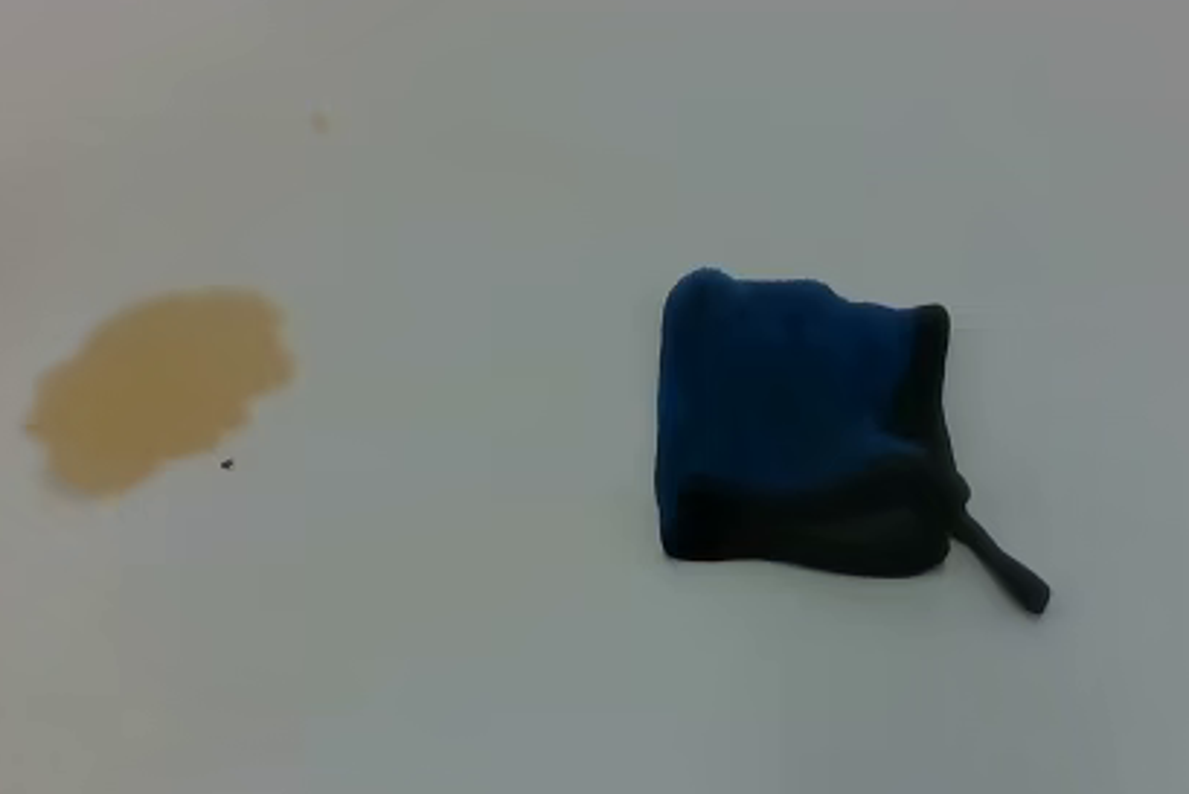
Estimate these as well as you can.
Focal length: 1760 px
> How wide is the tea stain where the fingers would close on it?
90 mm.
> Estimate the true distance between the rag @ (795, 411) and the tea stain @ (164, 388).
219 mm.
